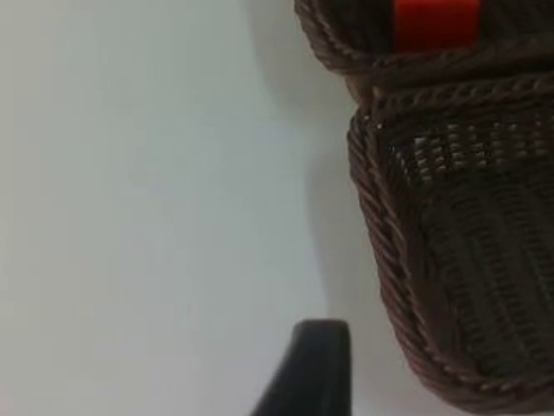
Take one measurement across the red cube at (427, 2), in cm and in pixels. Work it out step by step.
Physical size ≈ 5.0 cm
Edges: (393, 2), (478, 2)
Apparent size = 478 - 393 = 85 px
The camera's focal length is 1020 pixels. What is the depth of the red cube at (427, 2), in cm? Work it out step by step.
Depth = focal length · physical size / apparent size = 1020 · 5.0 / 85 = 60.0 cm
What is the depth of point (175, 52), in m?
0.67
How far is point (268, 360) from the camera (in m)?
0.50
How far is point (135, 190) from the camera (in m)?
0.58
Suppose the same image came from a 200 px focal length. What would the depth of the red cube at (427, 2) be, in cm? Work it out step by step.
Depth = focal length · physical size / apparent size = 200 · 5.0 / 85 = 11.8 cm
